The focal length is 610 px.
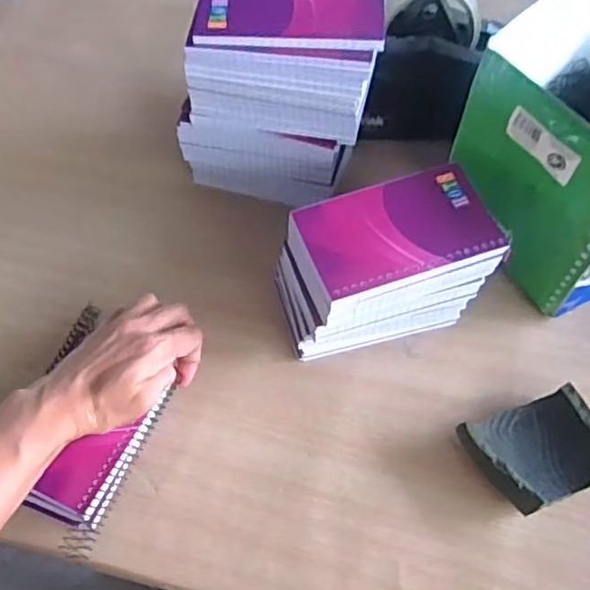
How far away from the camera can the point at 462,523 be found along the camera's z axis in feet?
1.384

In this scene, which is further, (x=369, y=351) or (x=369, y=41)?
(x=369, y=351)

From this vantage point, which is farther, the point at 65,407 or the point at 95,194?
the point at 95,194

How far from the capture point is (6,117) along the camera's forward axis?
2.169 ft

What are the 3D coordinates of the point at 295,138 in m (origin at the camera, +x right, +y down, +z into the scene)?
(-0.001, -0.119, 0.525)

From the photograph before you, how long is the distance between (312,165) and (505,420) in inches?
10.30

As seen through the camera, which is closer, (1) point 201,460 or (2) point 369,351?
(1) point 201,460

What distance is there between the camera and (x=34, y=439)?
0.370 m

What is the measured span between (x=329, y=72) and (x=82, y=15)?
1.378 feet

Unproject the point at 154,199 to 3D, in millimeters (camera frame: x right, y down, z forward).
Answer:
(-139, -85, 611)

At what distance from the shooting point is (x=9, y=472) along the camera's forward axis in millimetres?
353

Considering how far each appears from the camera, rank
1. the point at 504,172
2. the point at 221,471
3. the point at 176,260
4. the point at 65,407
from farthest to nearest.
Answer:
the point at 176,260 → the point at 504,172 → the point at 221,471 → the point at 65,407

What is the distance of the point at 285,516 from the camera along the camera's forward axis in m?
0.420

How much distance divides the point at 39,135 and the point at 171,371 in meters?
0.343

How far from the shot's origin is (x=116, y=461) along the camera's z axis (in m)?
0.417

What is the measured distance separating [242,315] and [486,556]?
10.80 inches

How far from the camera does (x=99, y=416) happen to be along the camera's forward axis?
0.402m

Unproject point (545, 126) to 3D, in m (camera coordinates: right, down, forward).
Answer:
(0.168, -0.108, 0.455)

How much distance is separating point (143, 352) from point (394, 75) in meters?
0.338

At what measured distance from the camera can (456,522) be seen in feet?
1.384

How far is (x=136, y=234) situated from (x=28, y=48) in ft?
0.941

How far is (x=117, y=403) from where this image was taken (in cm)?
40.4

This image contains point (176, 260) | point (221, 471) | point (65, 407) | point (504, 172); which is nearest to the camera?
point (65, 407)
